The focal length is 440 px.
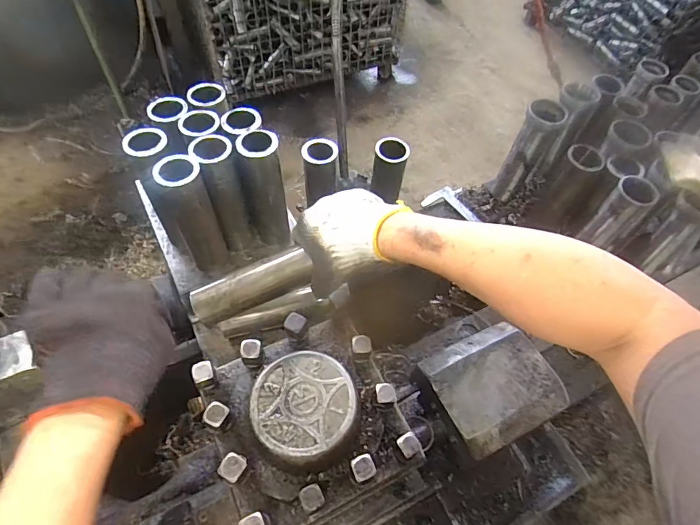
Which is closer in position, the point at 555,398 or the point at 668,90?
the point at 555,398

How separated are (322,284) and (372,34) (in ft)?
6.34

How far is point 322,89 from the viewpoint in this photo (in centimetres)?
212.9

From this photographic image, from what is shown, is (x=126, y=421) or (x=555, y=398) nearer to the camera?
(x=126, y=421)

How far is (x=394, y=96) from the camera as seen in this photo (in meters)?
2.08

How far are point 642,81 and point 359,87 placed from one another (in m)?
1.71

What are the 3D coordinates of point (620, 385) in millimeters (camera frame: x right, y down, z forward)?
(207, 94, 326)

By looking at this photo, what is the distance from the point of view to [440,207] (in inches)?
30.85

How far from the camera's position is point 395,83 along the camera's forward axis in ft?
7.78

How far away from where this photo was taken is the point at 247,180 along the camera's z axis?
51.4 cm

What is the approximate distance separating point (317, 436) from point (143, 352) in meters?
0.15

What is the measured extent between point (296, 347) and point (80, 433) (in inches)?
6.98

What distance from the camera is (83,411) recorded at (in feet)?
0.98

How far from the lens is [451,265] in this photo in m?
0.36

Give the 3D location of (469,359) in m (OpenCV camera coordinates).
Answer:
(0.136, 0.110, 0.492)

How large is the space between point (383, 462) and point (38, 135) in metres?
2.26

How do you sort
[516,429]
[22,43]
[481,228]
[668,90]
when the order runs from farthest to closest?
1. [22,43]
2. [668,90]
3. [516,429]
4. [481,228]

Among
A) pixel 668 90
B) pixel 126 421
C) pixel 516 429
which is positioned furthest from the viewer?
pixel 668 90

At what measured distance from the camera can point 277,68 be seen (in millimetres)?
1975

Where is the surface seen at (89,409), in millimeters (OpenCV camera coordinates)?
(-176, 100, 303)

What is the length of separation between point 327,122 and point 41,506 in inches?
83.59

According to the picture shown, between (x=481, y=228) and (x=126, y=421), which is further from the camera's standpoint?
(x=481, y=228)

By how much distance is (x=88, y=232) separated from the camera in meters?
1.69
